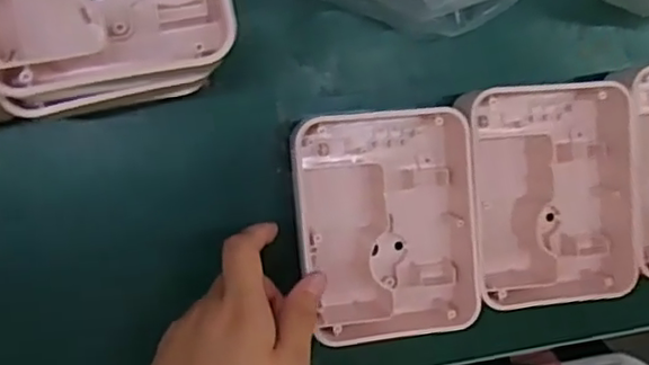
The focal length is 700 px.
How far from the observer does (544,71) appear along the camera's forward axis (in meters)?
0.442

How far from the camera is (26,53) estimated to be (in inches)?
11.66

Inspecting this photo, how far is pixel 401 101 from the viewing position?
1.398 feet

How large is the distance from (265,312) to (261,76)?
0.142 m

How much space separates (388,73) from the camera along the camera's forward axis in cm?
42.3

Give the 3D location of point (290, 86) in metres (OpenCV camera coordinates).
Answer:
(-0.020, -0.057, 0.413)

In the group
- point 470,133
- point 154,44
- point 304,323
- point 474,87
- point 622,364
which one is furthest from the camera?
point 622,364

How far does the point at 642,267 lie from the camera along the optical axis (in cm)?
41.4

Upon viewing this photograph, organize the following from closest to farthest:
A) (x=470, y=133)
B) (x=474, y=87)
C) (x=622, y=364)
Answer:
1. (x=470, y=133)
2. (x=474, y=87)
3. (x=622, y=364)

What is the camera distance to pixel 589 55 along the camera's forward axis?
1.458 feet

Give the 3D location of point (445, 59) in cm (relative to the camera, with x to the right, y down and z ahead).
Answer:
(7.4, -7.6, 42.5)

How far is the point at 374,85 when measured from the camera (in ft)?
1.387

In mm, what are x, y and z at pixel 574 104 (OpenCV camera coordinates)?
(156, -49, 433)

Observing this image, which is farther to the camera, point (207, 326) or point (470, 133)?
point (470, 133)

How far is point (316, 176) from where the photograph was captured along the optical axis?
412 mm

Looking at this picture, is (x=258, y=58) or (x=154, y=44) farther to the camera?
(x=258, y=58)

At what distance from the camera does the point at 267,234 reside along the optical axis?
38.0 cm

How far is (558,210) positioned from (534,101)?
6.9 centimetres

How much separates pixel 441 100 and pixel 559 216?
0.104 metres

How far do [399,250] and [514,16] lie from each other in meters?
0.161

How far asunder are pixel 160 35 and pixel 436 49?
0.602 ft

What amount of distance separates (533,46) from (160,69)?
24.3 centimetres

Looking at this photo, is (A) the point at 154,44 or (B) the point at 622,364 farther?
(B) the point at 622,364
